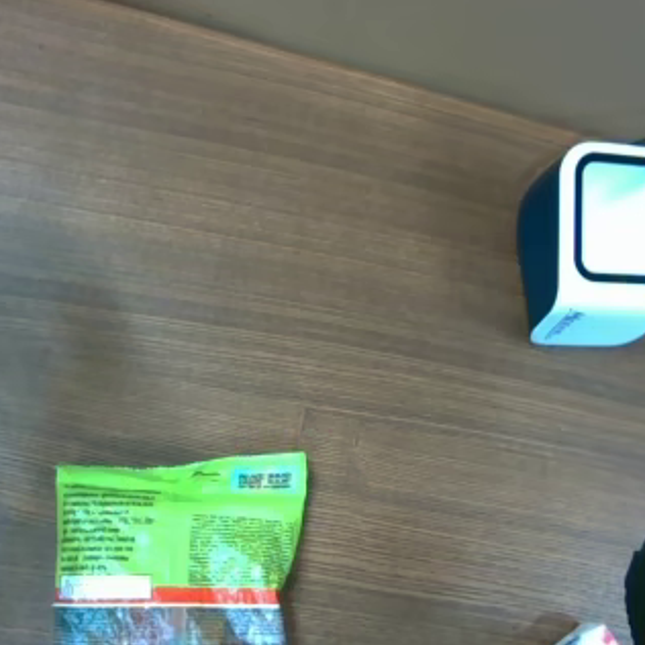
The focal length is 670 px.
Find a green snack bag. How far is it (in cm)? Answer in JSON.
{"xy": [180, 533], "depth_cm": 36.3}
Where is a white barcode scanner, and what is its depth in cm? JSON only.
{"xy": [597, 213], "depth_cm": 42.8}
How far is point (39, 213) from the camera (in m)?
0.44
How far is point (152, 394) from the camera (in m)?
0.41
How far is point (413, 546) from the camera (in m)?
0.41
